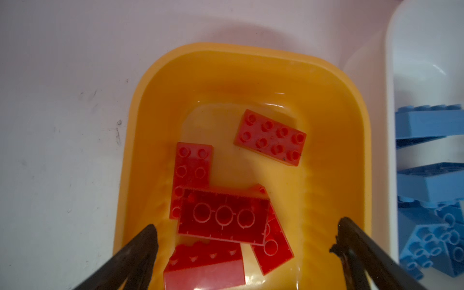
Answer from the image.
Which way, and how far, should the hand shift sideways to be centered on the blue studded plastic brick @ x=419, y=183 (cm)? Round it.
right: 15 centimeters
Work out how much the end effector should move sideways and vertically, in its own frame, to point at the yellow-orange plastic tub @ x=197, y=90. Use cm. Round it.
left: 3 centimeters / up: 6 centimeters
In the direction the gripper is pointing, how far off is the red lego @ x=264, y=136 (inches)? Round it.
3 inches
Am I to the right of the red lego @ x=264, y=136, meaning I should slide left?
no
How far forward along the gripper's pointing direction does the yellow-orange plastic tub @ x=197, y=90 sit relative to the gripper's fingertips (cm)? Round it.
10 centimeters
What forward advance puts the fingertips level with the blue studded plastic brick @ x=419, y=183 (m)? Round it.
0.04 meters
